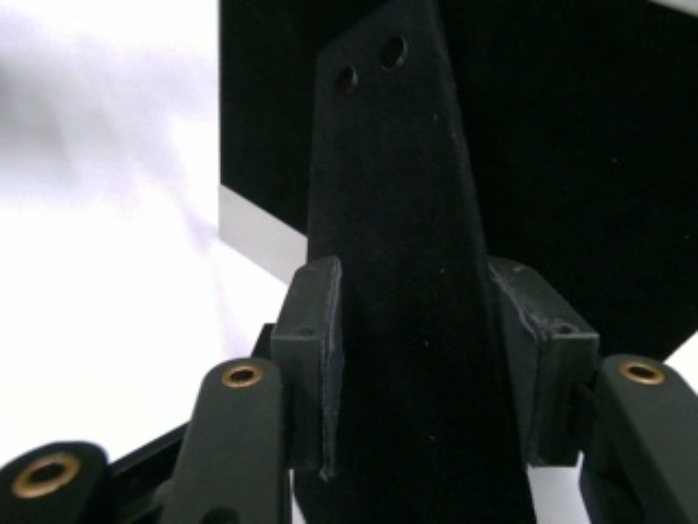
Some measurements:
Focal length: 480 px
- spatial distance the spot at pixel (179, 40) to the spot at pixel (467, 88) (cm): 23.6
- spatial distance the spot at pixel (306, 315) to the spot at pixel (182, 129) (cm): 19.3
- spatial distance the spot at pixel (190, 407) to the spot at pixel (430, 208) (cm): 12.1
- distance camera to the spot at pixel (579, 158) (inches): 3.5
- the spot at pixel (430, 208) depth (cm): 9.1
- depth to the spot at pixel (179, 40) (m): 0.277
